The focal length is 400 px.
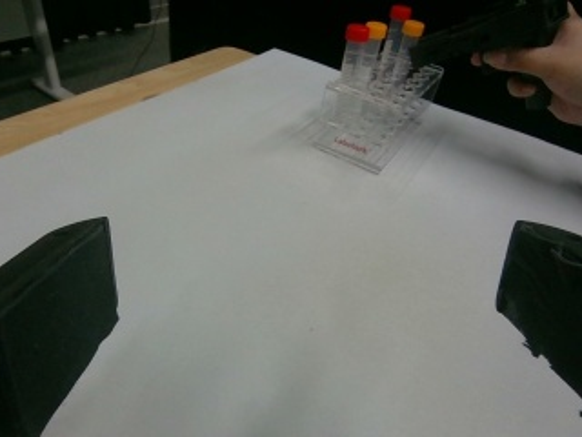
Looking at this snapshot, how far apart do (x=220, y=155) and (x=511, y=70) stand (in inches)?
11.83

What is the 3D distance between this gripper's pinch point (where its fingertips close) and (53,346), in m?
0.067

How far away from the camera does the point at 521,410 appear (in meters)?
0.241

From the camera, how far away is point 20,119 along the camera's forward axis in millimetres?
424

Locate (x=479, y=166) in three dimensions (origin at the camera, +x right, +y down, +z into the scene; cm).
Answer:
(21.5, -5.9, 46.3)

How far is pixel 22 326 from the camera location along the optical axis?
0.190 feet

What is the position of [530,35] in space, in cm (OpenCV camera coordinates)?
(22.0, -16.9, 37.5)

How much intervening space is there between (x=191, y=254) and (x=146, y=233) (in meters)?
0.041

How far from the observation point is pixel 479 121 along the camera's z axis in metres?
0.563

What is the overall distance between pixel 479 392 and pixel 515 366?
38 millimetres

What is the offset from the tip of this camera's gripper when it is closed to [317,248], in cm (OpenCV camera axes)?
(1.7, 1.7, 20.5)

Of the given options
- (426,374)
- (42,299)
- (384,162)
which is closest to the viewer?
(42,299)

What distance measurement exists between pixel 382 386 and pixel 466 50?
0.335 meters

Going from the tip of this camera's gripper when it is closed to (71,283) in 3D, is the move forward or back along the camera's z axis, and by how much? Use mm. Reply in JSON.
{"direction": "back", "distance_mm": 43}

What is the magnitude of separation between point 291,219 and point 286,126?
16.7 cm

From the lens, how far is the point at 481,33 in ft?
1.267

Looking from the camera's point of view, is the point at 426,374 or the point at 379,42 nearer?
the point at 426,374

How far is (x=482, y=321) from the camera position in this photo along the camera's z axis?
0.289 m

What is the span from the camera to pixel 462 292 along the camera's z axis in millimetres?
308

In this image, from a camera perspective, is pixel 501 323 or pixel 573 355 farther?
pixel 501 323

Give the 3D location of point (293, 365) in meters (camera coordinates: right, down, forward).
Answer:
(0.001, 0.088, 0.238)

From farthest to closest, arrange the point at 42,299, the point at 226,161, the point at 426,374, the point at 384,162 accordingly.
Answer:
1. the point at 384,162
2. the point at 226,161
3. the point at 426,374
4. the point at 42,299

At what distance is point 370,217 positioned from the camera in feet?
1.179

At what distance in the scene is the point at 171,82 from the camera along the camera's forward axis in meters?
0.550

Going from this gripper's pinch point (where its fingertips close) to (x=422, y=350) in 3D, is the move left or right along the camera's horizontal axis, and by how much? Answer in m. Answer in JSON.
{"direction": "right", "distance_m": 0.082}

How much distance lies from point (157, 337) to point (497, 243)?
0.298 m
